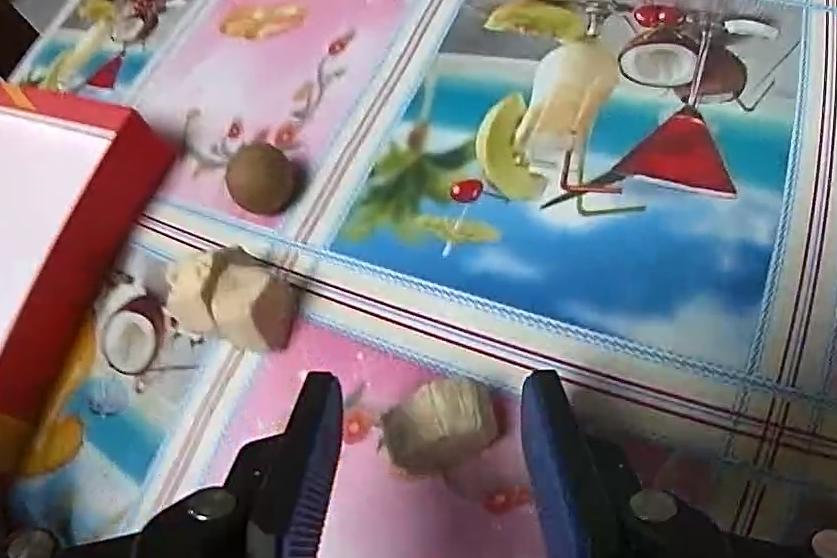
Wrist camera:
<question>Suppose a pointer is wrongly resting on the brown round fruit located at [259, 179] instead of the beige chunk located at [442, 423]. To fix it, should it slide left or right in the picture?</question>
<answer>Right.</answer>
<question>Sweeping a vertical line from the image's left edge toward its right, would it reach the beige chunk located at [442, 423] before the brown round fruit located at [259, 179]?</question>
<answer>No.</answer>
